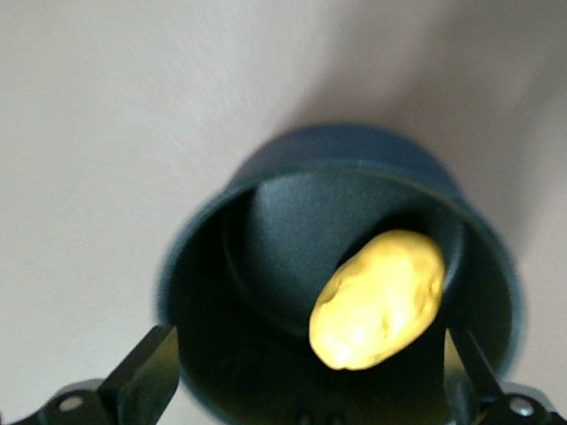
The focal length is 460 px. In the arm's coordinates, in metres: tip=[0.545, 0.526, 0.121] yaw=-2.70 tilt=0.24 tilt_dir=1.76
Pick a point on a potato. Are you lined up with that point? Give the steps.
Potato: at (378, 297)
Spot straight below the gripper: (335, 208)
Gap right in the image ~ 0.024 m
Gap up in the image ~ -0.028 m
Image right, in the arm's axes = (cos(yaw), sin(yaw)) = (cos(-2.70), sin(-2.70)) = (-0.904, -0.427)
Image up, in the arm's axes = (-sin(yaw), cos(yaw)) = (0.427, -0.904)
Move = gap right * image right + gap up * image up = 0.024 * (-0.904, -0.427) + (-0.028) * (0.427, -0.904) = (-0.034, 0.015) m
Target = tip + move = (0.545, 0.526) + (-0.034, 0.015) = (0.511, 0.541) m
Length of the move = sqrt((-0.034)**2 + 0.015**2) = 0.037 m
Lined up (within 0.02 m)? 0.037 >= 0.02, so no
